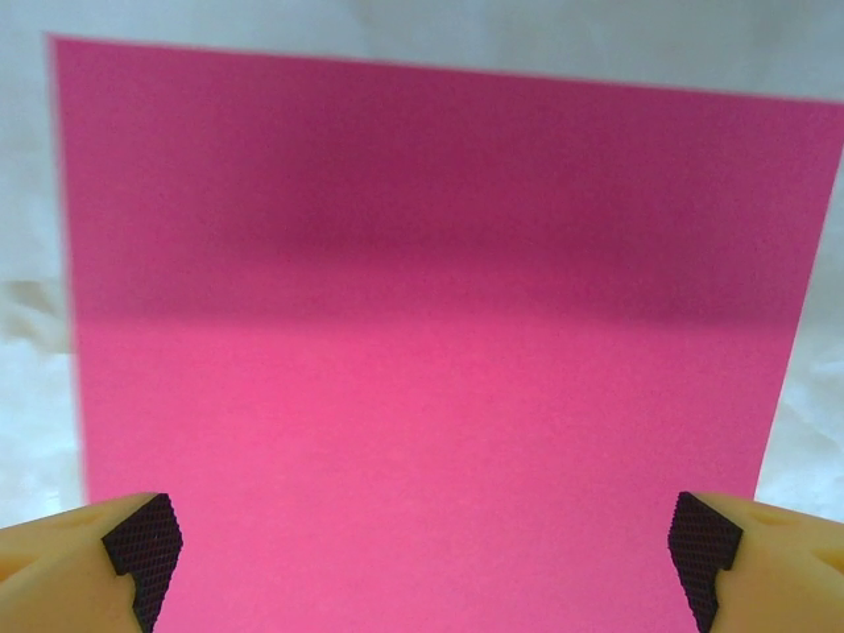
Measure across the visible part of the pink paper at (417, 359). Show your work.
Actual size ≈ 18.9 cm
Edges: (75, 333), (779, 388)
Size in pixels = sqrt((779 - 75)^2 + (388 - 333)^2) = 706 px
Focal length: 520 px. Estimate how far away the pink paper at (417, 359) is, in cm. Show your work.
Depth = focal length * actual size / size in pixels = 520 * 18.9 / 706 = 13.9 cm
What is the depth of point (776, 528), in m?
0.074
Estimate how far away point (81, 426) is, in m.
0.144
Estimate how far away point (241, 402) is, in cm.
14.1
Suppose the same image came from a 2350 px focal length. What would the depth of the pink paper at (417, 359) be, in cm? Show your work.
Depth = focal length * actual size / size in pixels = 2350 * 18.9 / 706 = 62.9 cm
